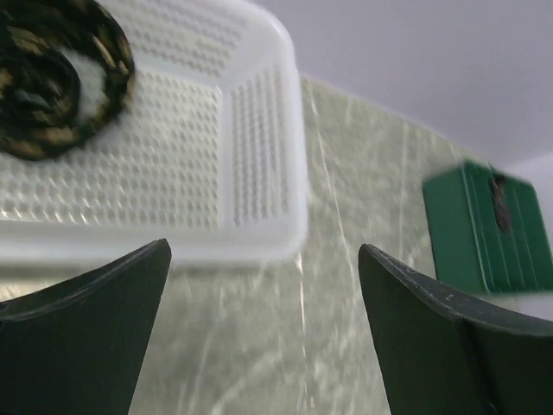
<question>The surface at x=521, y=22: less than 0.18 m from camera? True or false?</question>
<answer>False.</answer>
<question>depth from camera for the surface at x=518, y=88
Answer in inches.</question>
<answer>Somewhere near 21.9 in.</answer>
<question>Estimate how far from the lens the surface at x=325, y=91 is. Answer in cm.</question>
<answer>I'd say 53.9 cm.</answer>
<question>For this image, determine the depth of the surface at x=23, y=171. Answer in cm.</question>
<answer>Its depth is about 28.5 cm.</answer>
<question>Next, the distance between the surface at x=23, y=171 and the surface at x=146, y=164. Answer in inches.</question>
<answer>Just about 4.1 in.</answer>
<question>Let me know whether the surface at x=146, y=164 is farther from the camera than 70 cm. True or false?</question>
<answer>False.</answer>
